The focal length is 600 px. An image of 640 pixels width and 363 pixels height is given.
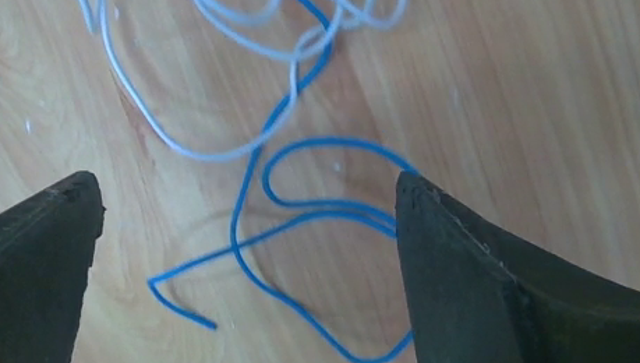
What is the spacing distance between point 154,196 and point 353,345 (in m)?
0.084

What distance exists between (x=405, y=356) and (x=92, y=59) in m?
0.141

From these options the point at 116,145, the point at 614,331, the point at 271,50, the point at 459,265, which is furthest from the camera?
the point at 116,145

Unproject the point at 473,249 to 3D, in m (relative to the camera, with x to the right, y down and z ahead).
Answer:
(0.024, 0.010, 0.098)

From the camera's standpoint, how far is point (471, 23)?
161 millimetres

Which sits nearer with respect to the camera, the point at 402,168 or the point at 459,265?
the point at 459,265

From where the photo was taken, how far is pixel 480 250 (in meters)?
0.097

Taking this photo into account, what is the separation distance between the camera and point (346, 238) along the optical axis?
194mm

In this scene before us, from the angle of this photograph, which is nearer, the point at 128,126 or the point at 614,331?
the point at 614,331

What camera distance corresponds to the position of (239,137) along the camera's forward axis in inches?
7.30

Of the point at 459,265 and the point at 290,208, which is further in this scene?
the point at 290,208

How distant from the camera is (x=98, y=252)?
0.696 ft

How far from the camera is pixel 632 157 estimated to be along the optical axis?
0.170 meters

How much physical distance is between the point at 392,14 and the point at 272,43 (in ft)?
0.116

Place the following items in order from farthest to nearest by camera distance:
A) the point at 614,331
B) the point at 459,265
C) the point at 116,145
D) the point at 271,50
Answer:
the point at 116,145, the point at 271,50, the point at 459,265, the point at 614,331

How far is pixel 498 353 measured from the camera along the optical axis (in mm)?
85

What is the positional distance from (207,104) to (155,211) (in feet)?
0.145

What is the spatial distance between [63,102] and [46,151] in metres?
0.020

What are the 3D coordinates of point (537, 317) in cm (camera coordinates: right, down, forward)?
(2.4, 1.5, 7.2)

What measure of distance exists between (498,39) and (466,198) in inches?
1.87

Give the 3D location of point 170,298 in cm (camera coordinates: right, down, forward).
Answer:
(-5.4, 4.1, 21.5)

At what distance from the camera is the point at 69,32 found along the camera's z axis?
0.180 meters

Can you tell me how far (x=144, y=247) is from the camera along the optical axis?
8.19 inches
